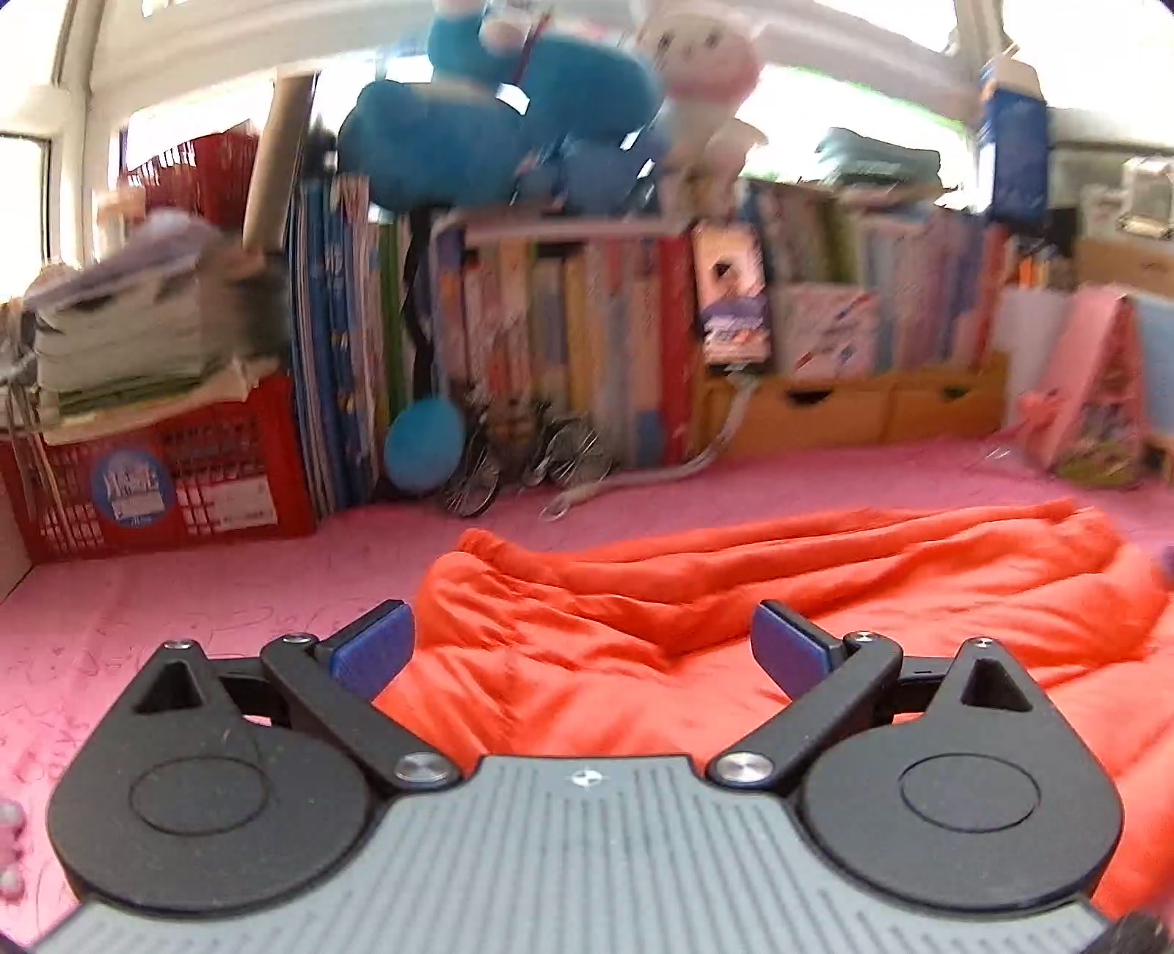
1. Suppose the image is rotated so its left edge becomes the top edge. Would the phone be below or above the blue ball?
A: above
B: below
B: below
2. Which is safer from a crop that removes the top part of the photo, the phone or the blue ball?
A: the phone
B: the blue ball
B: the blue ball
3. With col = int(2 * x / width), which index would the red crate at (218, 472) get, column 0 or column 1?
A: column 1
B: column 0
B: column 0
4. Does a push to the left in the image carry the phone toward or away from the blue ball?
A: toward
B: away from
A: toward
